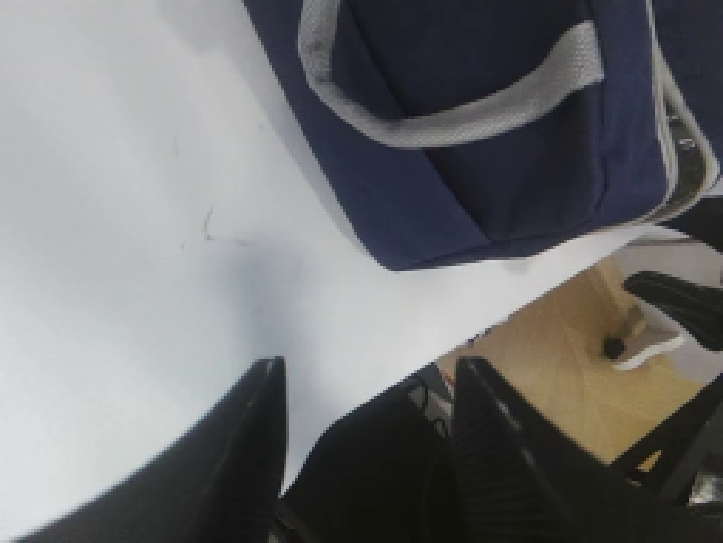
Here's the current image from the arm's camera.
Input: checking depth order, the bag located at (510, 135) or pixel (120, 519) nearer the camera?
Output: pixel (120, 519)
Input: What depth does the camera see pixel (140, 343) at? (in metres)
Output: about 0.335 metres
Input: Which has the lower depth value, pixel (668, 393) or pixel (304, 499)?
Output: pixel (304, 499)
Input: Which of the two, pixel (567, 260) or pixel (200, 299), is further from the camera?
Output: pixel (567, 260)
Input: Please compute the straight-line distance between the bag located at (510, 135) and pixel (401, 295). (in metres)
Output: about 0.185 metres
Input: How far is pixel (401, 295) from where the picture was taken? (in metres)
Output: about 0.400 metres
